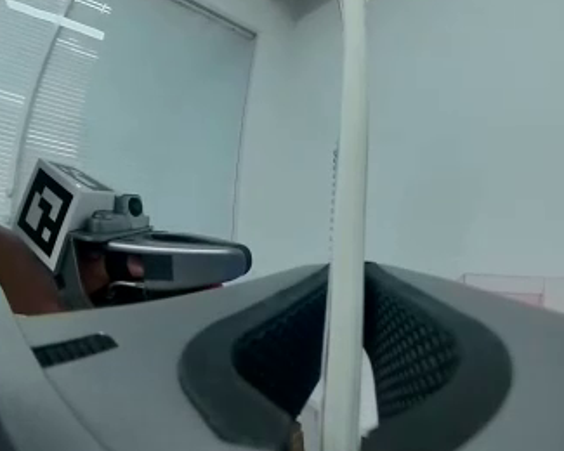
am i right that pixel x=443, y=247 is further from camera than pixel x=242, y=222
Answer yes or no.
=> no
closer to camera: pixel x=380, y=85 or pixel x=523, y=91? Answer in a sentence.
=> I'd say pixel x=523, y=91.
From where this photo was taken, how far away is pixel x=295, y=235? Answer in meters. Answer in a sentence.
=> Pixel x=295, y=235 sits about 1.41 m away.
